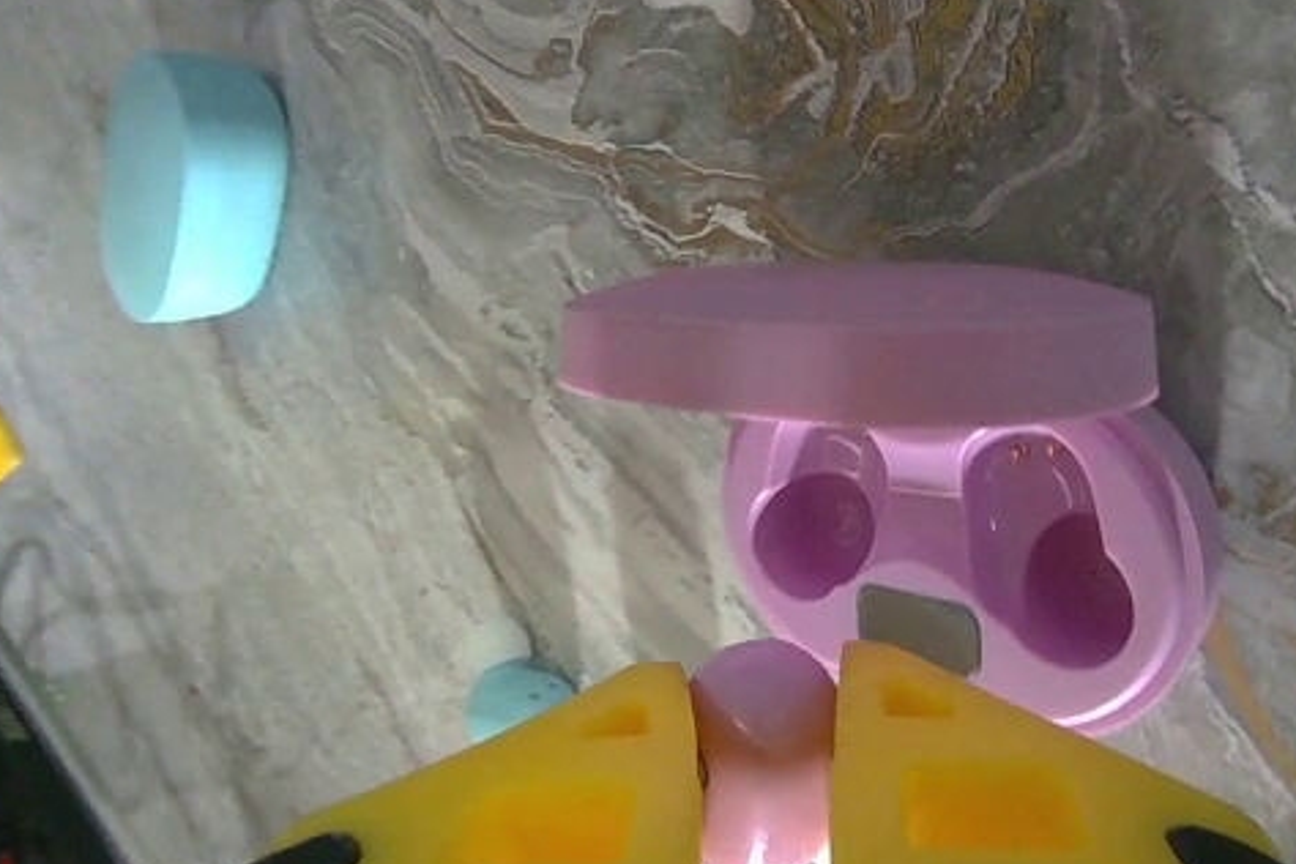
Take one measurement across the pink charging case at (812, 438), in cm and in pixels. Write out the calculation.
Actual size ≈ 6.6 cm
Endpoints: (564, 376), (1219, 540)
Apparent size = √((1219 - 564)² + (540 - 376)²) = 675 px
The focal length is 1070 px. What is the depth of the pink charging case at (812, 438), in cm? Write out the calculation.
Distance from the camera = focal length × actual size / apparent size = 1070 × 6.6 / 675 = 10.5 cm
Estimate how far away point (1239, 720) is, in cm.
11.6
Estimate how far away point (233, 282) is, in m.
0.232
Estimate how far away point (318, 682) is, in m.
0.246
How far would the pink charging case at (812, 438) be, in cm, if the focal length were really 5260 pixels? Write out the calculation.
Distance from the camera = focal length × actual size / apparent size = 5260 × 6.6 / 675 = 51.4 cm
